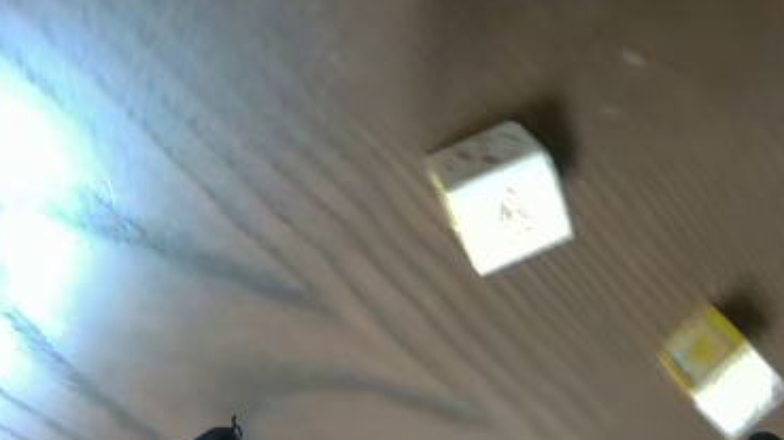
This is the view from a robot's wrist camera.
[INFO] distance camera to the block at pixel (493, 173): 18.8 cm
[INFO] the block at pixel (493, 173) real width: 3.2 cm
